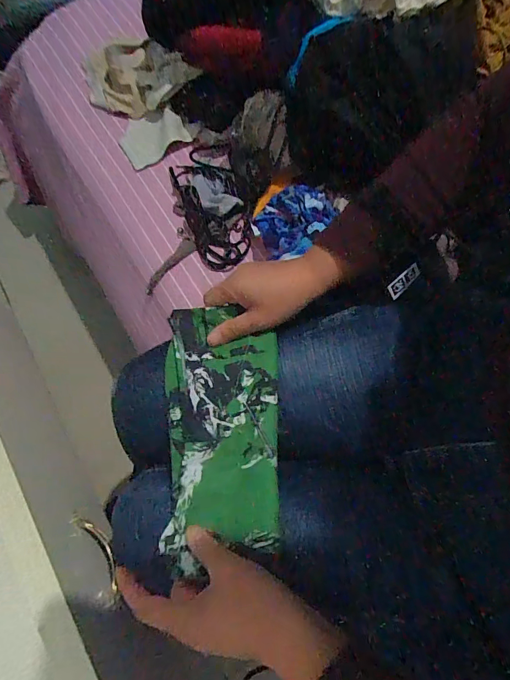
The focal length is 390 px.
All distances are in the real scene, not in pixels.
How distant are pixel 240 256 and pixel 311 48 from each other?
26.4 cm

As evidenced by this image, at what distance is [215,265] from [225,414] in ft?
0.870

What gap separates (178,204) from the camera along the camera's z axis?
0.595m

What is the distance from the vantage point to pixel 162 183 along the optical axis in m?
0.616

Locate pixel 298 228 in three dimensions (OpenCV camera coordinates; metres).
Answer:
(0.059, -0.147, 0.516)

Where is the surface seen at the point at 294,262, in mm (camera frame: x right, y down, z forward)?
(39, -74, 378)

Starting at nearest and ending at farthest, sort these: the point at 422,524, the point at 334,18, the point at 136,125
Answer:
the point at 422,524, the point at 334,18, the point at 136,125

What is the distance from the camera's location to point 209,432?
0.362 meters

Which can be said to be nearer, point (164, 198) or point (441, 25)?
point (441, 25)

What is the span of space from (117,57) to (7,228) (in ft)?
2.735

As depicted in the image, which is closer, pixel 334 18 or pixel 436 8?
pixel 436 8

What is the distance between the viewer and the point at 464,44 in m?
0.456

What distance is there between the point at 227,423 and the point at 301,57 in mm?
450

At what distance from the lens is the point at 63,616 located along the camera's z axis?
0.383m

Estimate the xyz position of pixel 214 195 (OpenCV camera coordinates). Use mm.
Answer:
(-56, -205, 564)

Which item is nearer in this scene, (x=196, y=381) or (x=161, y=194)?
(x=196, y=381)

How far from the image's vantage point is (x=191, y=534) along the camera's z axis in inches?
12.98

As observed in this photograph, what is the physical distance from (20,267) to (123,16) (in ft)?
2.715

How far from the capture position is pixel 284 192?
0.530m

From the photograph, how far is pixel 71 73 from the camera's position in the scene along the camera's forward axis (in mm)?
705

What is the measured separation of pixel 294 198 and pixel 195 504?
15.64 inches

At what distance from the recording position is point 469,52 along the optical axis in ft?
1.530

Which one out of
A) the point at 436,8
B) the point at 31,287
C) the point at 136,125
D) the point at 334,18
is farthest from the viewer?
the point at 31,287
